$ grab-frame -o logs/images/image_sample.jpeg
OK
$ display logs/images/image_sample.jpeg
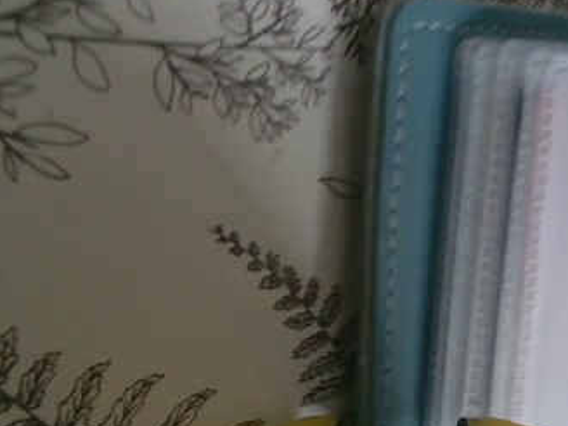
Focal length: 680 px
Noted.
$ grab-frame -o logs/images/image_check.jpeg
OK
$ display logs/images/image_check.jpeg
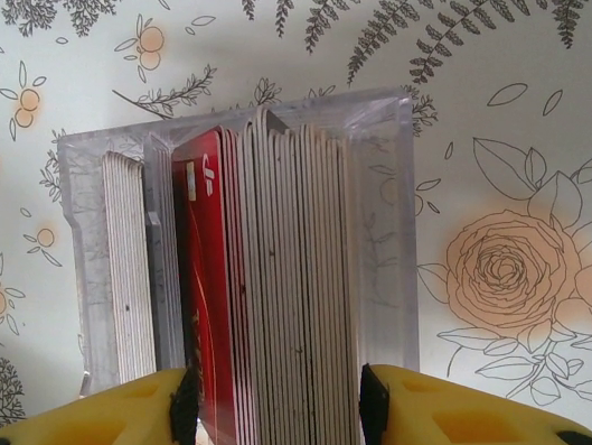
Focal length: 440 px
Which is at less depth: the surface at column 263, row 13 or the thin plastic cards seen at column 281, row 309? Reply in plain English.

Measured from the camera, the closer of the surface at column 263, row 13 and the thin plastic cards seen at column 281, row 309 is the thin plastic cards seen at column 281, row 309.

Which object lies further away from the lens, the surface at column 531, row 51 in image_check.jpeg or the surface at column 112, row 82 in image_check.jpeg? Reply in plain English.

Between the surface at column 531, row 51 in image_check.jpeg and the surface at column 112, row 82 in image_check.jpeg, the more distant from the lens is the surface at column 112, row 82 in image_check.jpeg.

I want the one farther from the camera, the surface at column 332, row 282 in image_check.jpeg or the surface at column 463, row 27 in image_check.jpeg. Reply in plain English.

In terms of distance to the camera, between the surface at column 332, row 282 in image_check.jpeg and the surface at column 463, row 27 in image_check.jpeg the larger belongs to the surface at column 463, row 27 in image_check.jpeg.

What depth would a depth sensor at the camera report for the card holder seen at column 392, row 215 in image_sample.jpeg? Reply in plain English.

The camera sees the card holder seen at column 392, row 215 in image_sample.jpeg at a depth of 8.9 centimeters.

